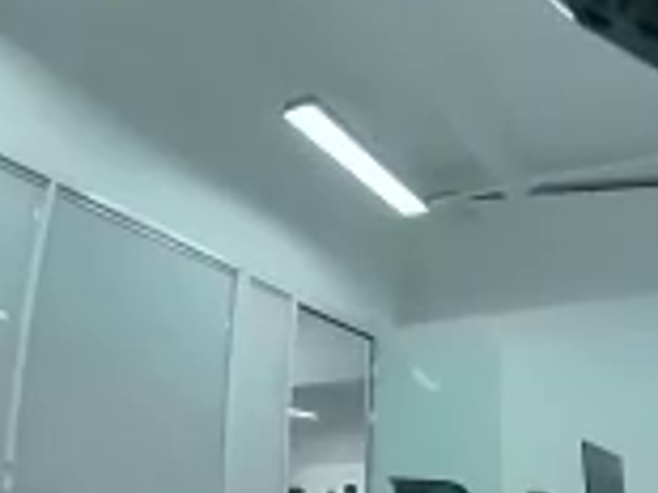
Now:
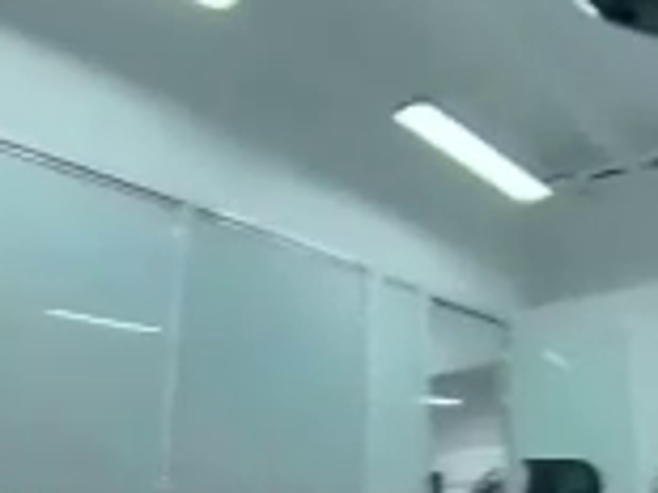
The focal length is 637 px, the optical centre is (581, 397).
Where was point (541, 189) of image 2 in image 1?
[420, 205]
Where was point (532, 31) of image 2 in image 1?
[431, 45]
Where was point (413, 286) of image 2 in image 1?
[283, 292]
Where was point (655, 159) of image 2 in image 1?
[536, 187]
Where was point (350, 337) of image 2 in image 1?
[212, 340]
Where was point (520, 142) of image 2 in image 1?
[403, 155]
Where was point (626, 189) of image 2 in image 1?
[504, 213]
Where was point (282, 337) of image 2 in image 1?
[140, 334]
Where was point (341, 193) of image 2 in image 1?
[217, 188]
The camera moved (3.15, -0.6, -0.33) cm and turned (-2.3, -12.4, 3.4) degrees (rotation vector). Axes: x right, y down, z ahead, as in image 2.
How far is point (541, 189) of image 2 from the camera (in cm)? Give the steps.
In image 1: (420, 205)
Lens distortion: too large to triangulate
Depth by eye ≈ 365.3 cm
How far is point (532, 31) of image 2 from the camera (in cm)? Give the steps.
In image 1: (431, 45)
Lens distortion: too large to triangulate
Depth by eye ≈ 327.1 cm
